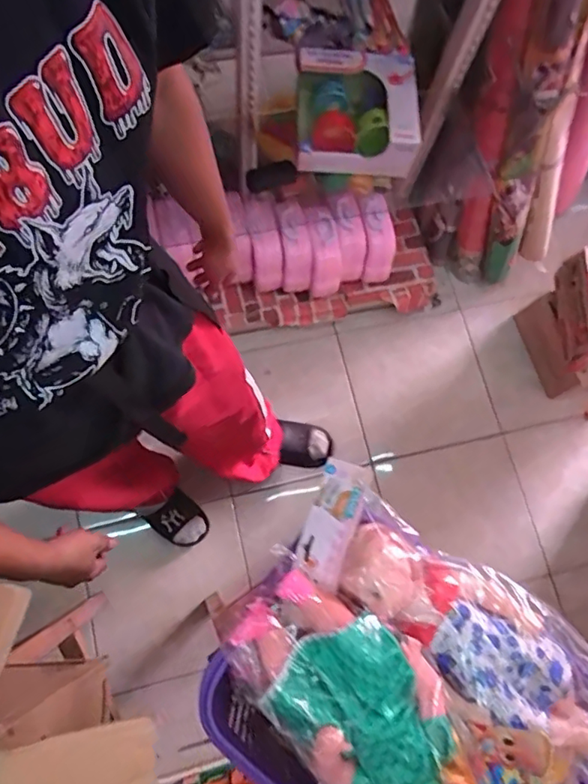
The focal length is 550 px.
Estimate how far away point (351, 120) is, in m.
1.10
